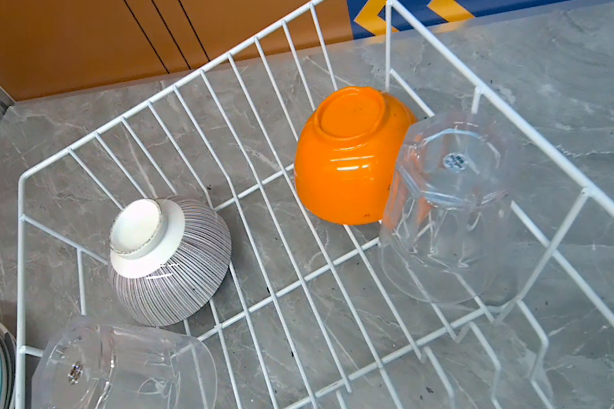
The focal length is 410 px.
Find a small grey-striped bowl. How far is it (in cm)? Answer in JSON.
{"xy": [167, 238], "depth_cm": 32.8}
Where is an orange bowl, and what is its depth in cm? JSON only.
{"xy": [352, 136], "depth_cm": 30.5}
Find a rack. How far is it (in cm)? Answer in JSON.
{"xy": [380, 397], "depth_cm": 29.0}
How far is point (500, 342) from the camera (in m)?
0.28
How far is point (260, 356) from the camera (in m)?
0.33
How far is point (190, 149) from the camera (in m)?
0.48
